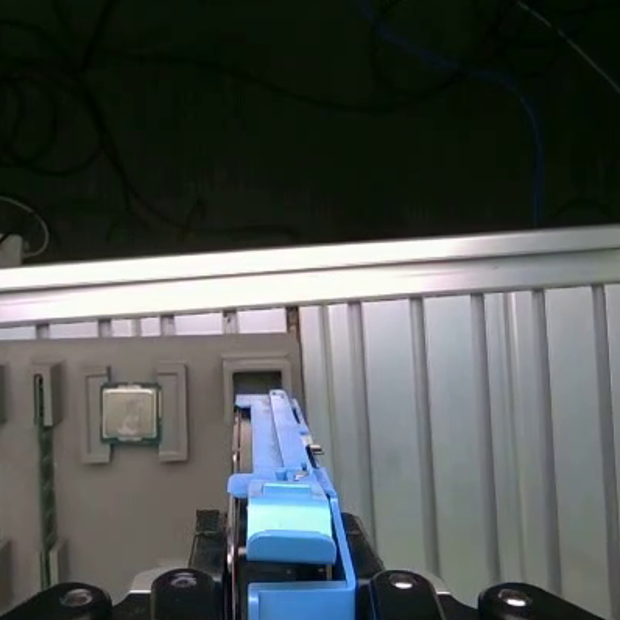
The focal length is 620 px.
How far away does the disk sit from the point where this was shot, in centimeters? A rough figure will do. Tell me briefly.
I'd estimate 19 centimetres.
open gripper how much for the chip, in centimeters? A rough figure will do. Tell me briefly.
The chip: about 4 centimetres.
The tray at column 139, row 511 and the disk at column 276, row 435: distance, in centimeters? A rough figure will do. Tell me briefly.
It comes to 23 centimetres.
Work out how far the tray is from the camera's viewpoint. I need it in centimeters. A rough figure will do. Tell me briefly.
The tray sits about 39 centimetres away.
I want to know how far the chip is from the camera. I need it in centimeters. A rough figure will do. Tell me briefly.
I'd estimate 37 centimetres.
